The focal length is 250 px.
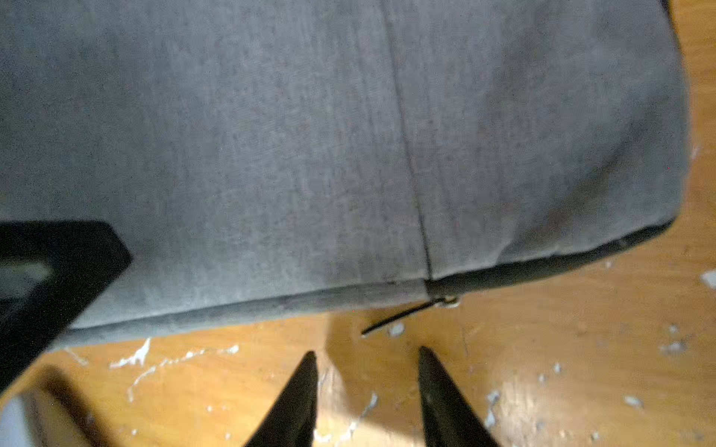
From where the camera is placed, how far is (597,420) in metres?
0.08

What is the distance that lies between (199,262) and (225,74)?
0.06 metres

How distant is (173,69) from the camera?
0.09 metres

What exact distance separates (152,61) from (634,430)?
202mm

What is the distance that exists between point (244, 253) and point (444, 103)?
8.4 cm

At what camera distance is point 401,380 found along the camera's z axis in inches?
3.89

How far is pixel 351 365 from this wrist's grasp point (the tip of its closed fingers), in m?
0.01

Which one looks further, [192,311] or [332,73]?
[192,311]

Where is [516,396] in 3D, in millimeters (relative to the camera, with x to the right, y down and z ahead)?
(57, 58, 90)

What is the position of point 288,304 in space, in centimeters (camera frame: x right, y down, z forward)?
(-2.6, 2.9, 9.7)

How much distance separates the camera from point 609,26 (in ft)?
0.23

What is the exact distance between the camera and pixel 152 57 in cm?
8.9

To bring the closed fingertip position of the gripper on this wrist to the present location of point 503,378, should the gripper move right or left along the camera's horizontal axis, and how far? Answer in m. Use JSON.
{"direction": "right", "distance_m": 0.053}

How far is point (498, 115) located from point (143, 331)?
0.16m

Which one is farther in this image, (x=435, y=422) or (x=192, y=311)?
(x=192, y=311)

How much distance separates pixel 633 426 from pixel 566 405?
0.76 inches

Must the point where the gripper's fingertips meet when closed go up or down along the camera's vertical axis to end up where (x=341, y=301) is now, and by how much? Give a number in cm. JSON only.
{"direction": "up", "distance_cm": 2.3}

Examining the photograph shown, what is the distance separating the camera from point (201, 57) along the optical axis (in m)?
0.09

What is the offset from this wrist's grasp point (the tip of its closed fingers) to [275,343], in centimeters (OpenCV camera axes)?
(-3.7, -0.1, 1.6)

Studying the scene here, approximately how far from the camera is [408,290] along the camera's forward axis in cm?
9.1

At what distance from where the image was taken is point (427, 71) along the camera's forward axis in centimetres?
7.9

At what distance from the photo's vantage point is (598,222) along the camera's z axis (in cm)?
7.9

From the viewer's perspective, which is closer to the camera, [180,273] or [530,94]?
[530,94]

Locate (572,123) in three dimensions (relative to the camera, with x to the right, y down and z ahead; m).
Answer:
(0.065, -0.028, 0.075)

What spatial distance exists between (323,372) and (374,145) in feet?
0.29
